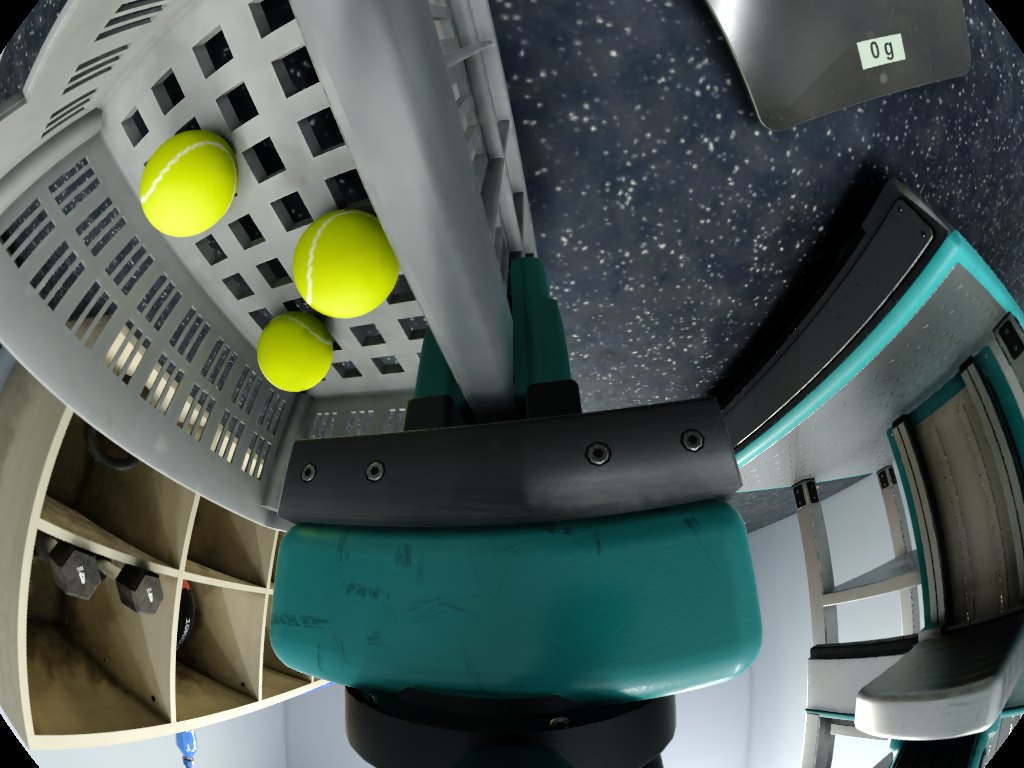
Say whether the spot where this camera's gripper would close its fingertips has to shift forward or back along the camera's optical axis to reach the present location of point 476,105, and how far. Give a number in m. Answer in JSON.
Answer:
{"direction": "back", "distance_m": 0.032}

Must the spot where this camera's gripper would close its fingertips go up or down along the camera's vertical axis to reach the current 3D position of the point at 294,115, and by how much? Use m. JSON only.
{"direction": "up", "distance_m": 0.122}

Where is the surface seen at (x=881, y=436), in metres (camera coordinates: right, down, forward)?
(0.614, 0.087, 0.383)

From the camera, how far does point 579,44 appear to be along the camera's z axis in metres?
0.17

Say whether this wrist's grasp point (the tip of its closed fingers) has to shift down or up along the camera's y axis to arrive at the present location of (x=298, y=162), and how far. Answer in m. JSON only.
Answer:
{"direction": "up", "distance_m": 0.105}

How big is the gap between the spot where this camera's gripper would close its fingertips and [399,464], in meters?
0.08

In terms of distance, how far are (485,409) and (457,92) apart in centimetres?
16.5

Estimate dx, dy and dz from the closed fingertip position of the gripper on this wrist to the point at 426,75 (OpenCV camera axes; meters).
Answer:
(-0.008, -0.012, -0.093)

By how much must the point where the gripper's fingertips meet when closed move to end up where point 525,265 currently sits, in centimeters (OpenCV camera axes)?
(0.7, -0.7, -2.1)

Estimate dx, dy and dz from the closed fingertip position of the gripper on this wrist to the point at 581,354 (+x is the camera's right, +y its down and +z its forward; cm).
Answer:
(9.3, -1.0, 34.1)

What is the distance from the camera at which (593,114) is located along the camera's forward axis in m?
0.22

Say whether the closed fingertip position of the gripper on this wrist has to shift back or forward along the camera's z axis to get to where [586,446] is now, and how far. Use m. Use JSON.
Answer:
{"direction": "back", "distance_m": 0.064}

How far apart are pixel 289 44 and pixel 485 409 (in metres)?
0.21

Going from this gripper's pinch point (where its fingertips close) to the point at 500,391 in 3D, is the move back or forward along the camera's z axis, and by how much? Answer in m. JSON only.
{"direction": "back", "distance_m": 0.051}

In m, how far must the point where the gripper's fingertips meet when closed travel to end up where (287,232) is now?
0.19

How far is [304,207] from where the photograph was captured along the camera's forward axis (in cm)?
28.3

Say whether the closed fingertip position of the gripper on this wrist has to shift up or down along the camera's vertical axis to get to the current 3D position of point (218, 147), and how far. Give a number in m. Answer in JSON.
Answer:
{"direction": "up", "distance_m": 0.101}

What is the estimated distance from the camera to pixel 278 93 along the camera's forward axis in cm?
12.8

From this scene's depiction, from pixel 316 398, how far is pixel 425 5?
41.5 centimetres

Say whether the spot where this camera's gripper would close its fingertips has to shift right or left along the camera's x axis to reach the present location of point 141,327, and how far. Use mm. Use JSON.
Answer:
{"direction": "left", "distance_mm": 280}
